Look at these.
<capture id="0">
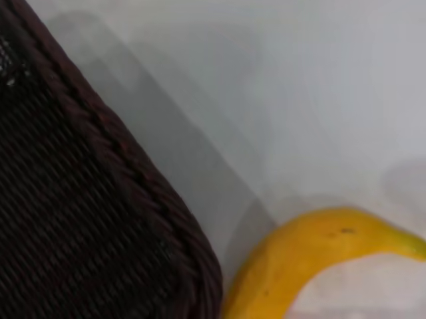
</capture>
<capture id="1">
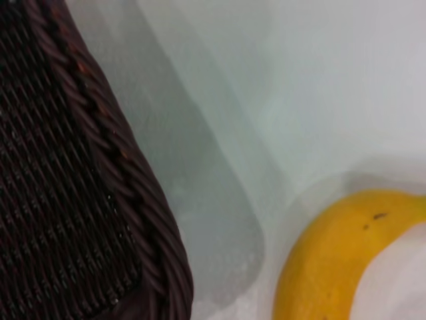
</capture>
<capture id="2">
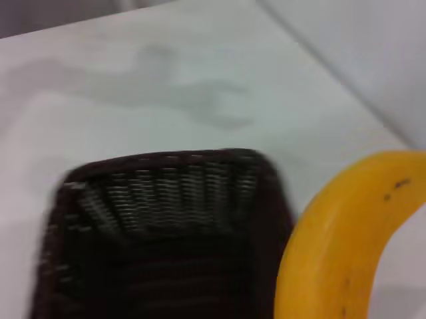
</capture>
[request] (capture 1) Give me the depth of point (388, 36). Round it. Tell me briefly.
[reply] The camera is 11 inches from point (388, 36).
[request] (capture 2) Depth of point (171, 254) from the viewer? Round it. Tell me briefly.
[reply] It's 16 inches away.
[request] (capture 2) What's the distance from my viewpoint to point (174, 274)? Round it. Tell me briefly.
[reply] I'd estimate 16 inches.
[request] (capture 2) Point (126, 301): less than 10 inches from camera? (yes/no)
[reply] no
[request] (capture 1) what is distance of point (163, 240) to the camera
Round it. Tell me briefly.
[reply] Its depth is about 6 inches.
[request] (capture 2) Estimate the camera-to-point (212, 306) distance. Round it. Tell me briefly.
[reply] Point (212, 306) sits about 15 inches away.
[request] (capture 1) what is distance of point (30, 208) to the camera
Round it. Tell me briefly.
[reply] 10 inches or so.
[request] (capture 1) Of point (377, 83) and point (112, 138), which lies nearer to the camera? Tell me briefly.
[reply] Point (112, 138) sits closer.
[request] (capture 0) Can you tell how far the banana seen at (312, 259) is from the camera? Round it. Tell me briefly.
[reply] It's roughly 10 inches from the lens.
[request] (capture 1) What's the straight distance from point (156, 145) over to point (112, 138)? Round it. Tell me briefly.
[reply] Looks like 4 inches.
